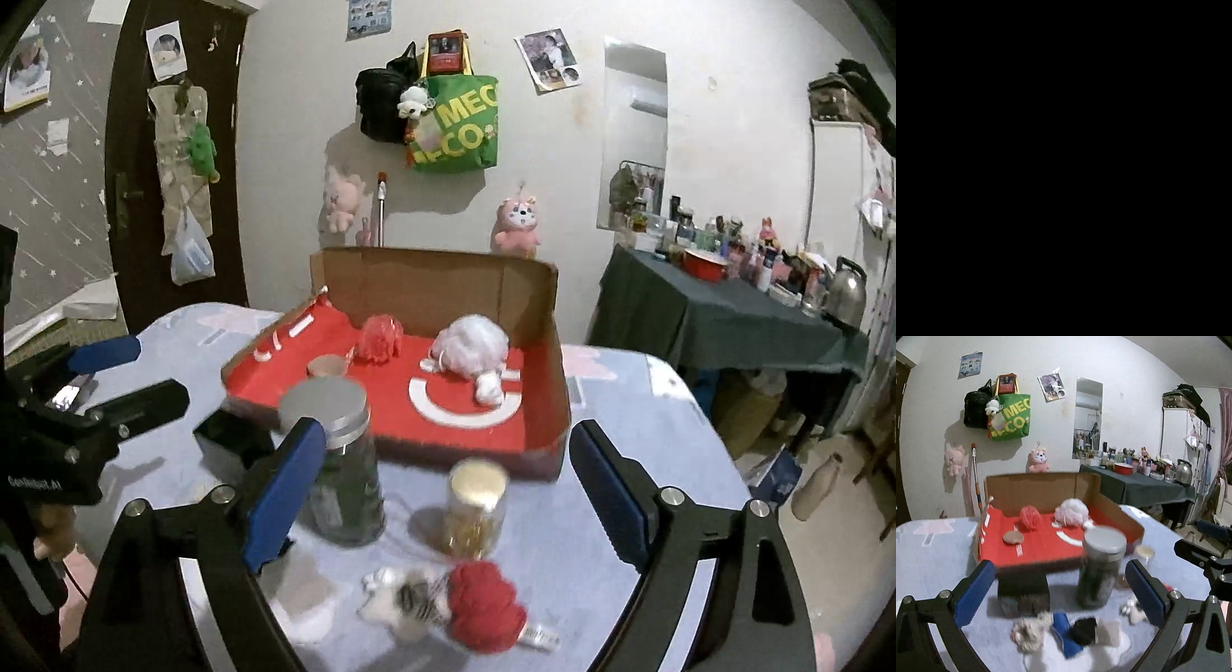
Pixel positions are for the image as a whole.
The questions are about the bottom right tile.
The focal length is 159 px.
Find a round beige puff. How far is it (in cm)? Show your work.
Pixel: (1013, 537)
Opposite edges: (1002, 537), (1024, 537)
Size in pixels = 1024 - 1002 = 22 px
True size: about 5.2 cm
Distance = focal length * true size / size in pixels = 159 * 5.2 / 22 = 37.6 cm
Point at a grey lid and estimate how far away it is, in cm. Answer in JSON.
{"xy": [1105, 539], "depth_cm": 19.0}
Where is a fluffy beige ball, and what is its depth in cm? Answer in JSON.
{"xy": [1030, 631], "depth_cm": 15.0}
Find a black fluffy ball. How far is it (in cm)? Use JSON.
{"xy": [1083, 631], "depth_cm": 16.0}
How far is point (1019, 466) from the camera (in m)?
1.333
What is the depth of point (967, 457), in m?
1.133
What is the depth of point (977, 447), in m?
1.131
